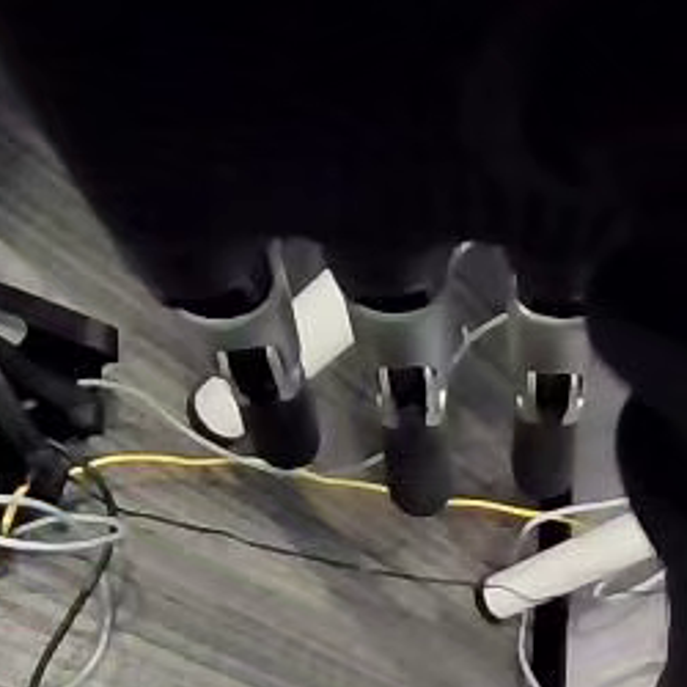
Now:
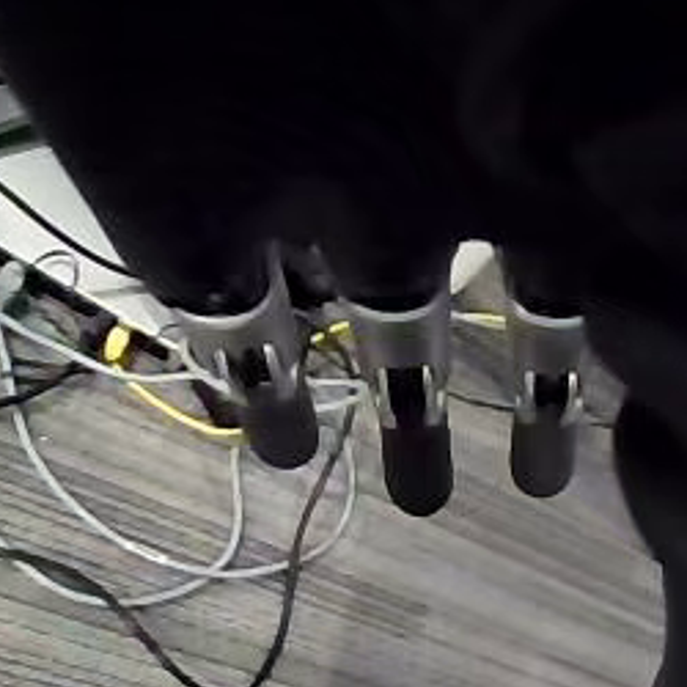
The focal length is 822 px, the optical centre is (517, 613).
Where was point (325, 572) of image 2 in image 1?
out of view
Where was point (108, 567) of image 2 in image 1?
out of view
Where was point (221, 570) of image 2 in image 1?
out of view
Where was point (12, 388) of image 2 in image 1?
out of view
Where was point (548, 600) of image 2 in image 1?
out of view
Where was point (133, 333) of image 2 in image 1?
out of view
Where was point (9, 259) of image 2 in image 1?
out of view
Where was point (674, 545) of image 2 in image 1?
on the gripper
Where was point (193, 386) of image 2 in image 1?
out of view
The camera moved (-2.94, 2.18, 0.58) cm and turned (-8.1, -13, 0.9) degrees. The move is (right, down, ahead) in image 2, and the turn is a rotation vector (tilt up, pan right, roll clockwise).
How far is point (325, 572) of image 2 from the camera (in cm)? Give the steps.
Same point in image 1: out of view, so can't triangulate
Estimated depth: about 67.4 cm
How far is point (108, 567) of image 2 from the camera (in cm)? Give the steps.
Same point in image 1: out of view, so can't triangulate
Estimated depth: about 58.2 cm
